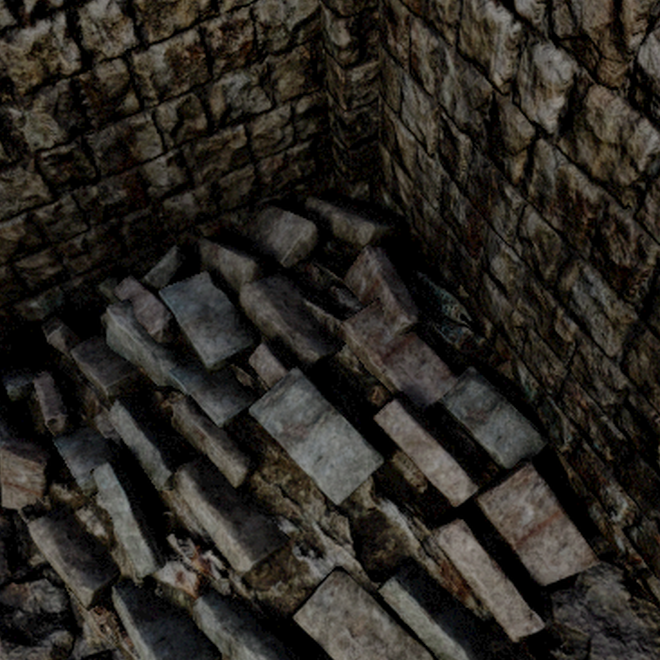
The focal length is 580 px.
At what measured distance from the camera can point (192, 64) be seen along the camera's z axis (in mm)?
4546

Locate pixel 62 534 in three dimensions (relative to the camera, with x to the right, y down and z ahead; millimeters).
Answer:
(-2190, 1673, 4343)

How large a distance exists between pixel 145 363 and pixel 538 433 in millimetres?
3124

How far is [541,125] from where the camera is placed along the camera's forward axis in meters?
3.28

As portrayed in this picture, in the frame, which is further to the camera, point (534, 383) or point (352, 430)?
point (534, 383)

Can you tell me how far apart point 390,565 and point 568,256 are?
230 centimetres

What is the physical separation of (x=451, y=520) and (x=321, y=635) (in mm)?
1179

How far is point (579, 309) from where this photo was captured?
11.5 ft

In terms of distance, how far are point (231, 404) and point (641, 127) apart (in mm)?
2913

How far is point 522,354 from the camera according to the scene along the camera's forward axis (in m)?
4.37

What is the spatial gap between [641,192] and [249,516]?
2.95m

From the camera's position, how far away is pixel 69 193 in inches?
190

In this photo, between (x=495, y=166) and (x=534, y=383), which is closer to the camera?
(x=495, y=166)

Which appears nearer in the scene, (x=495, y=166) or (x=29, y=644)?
(x=495, y=166)

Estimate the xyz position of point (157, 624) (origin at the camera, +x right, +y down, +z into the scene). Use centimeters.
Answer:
(-123, 211, 380)

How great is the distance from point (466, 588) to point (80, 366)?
371 centimetres

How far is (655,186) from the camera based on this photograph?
8.93 ft

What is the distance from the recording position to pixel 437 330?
15.5ft

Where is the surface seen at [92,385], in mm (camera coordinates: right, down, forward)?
(-2142, 504, 4957)

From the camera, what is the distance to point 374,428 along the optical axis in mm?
4245

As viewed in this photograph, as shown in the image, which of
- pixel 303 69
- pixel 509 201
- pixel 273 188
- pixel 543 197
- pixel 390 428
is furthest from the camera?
pixel 273 188

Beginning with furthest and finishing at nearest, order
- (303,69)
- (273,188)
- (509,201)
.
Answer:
(273,188) → (303,69) → (509,201)

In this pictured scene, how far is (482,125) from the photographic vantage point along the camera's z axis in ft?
12.4
